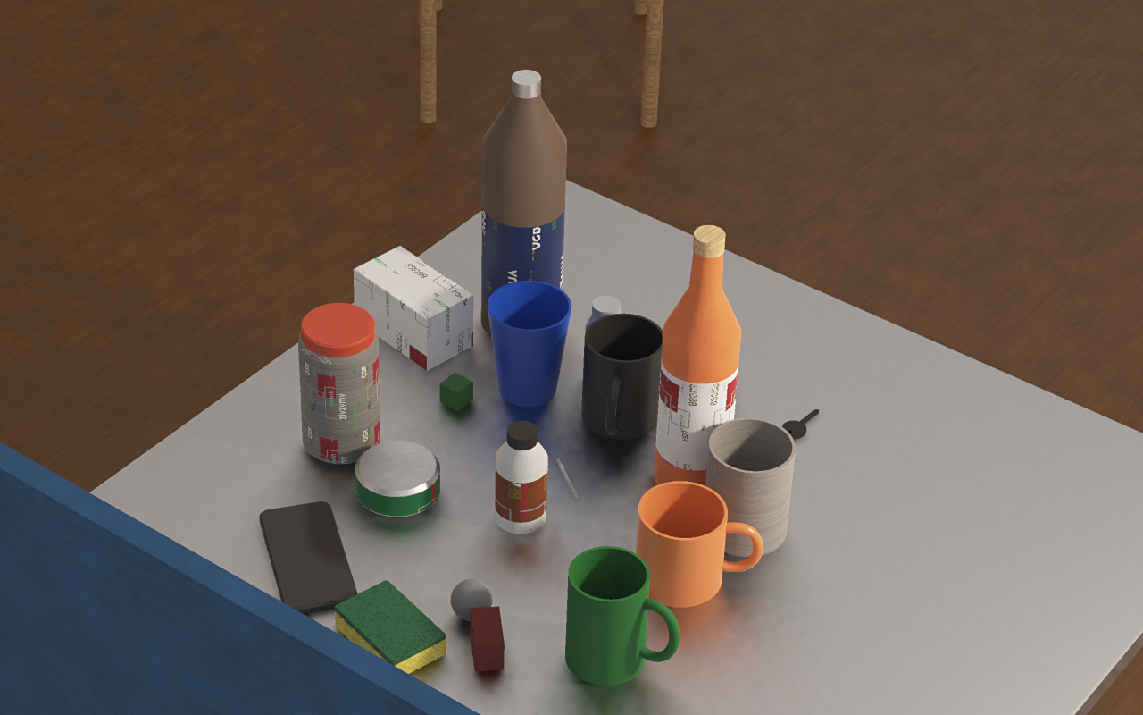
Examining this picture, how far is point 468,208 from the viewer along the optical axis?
13.979 ft

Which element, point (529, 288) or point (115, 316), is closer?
point (529, 288)

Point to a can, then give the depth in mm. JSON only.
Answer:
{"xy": [397, 478], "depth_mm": 2574}

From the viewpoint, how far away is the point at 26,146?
4.368m

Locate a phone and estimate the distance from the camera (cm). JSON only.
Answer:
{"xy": [307, 556], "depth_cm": 252.0}

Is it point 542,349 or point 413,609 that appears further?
point 542,349

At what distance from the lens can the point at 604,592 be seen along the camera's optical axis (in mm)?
2430

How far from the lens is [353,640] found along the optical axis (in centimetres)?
243.3

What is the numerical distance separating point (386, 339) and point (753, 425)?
0.461m

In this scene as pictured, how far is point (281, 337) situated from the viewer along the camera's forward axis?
3.973m

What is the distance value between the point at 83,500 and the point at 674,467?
90.9cm

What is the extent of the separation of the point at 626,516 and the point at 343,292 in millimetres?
1554

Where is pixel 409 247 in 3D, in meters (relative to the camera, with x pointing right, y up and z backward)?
(-0.260, 0.177, -4.170)

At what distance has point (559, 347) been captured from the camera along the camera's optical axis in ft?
8.810

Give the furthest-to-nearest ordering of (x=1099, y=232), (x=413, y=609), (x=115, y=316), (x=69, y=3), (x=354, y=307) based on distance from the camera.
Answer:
(x=69, y=3)
(x=1099, y=232)
(x=115, y=316)
(x=354, y=307)
(x=413, y=609)

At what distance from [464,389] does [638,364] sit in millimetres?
197

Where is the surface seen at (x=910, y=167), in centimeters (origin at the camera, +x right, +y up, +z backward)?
(57.4, 32.1, -439.6)

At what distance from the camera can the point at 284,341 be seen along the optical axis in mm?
3965

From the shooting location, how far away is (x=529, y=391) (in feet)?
8.884
